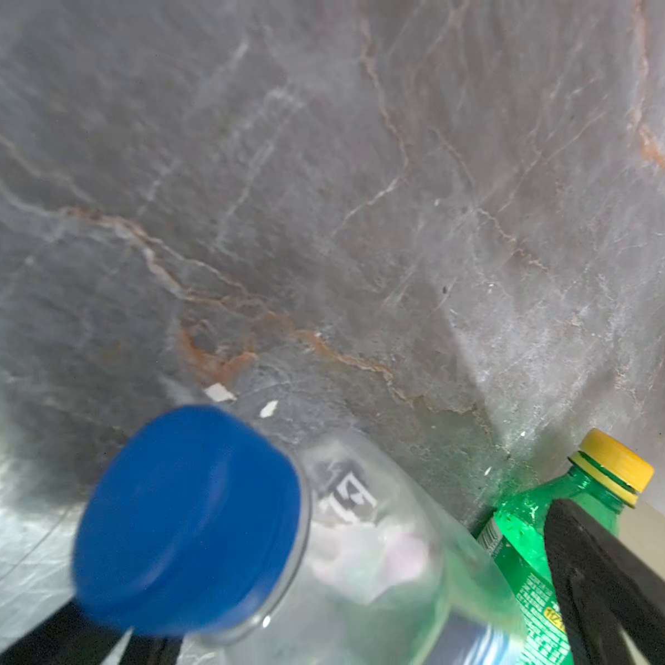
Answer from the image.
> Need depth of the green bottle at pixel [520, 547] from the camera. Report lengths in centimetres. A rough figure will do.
18 centimetres
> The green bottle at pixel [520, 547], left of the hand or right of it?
right
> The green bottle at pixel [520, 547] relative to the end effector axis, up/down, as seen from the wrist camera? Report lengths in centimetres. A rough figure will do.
8 centimetres down
